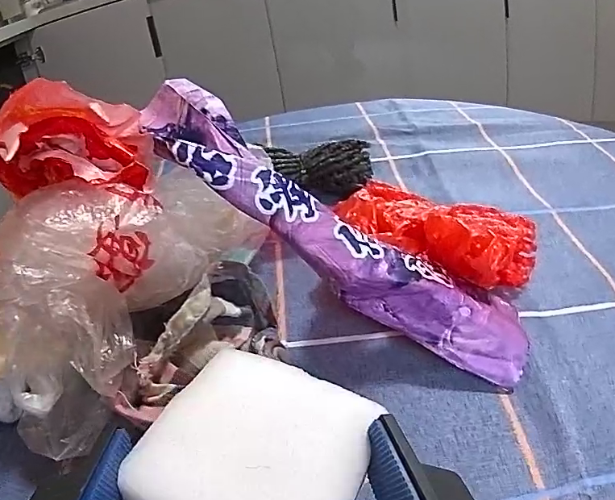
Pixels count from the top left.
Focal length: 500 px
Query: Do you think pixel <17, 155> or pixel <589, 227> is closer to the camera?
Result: pixel <17, 155>
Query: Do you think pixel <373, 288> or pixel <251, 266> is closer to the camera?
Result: pixel <373, 288>
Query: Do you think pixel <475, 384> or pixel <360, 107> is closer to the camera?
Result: pixel <475, 384>
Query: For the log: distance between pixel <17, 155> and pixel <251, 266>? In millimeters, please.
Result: around 160 millimeters
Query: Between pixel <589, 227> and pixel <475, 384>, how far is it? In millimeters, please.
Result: around 153 millimeters
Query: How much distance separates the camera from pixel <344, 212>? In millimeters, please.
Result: around 230 millimeters
